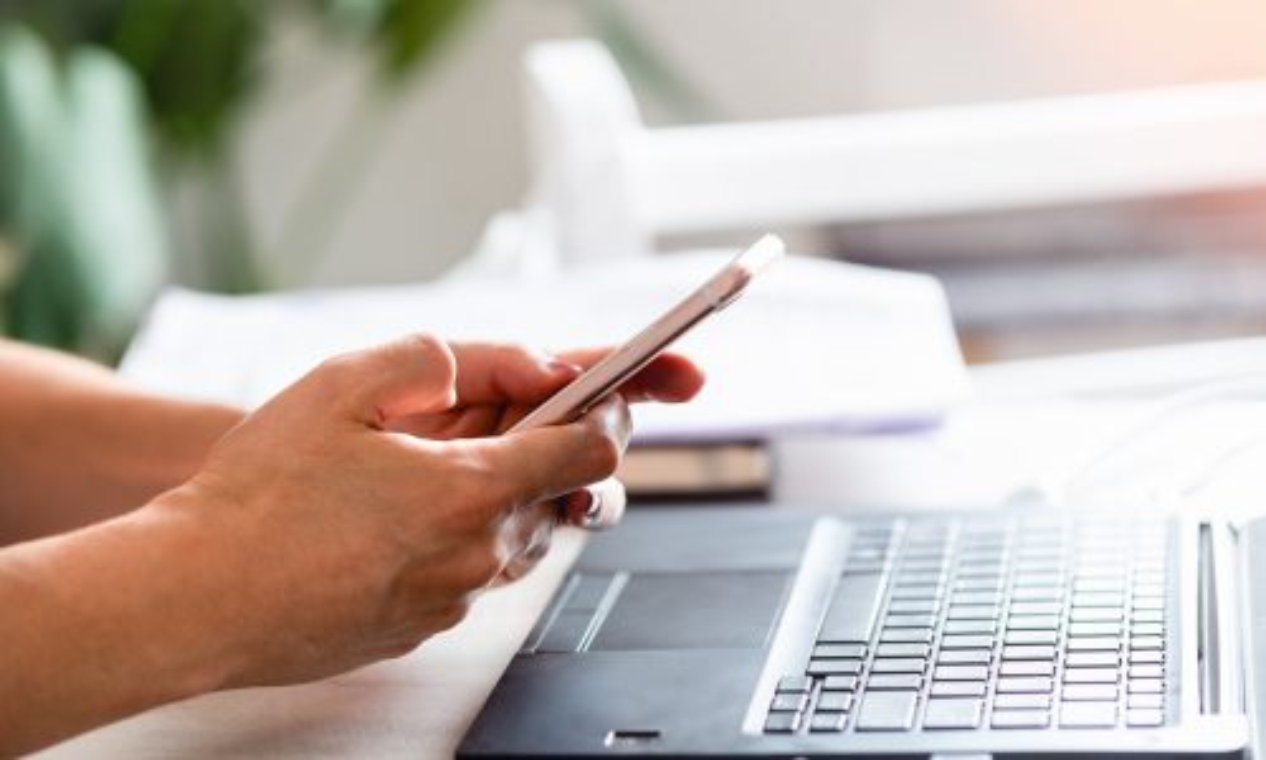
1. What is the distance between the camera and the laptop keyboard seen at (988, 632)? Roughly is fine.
117cm
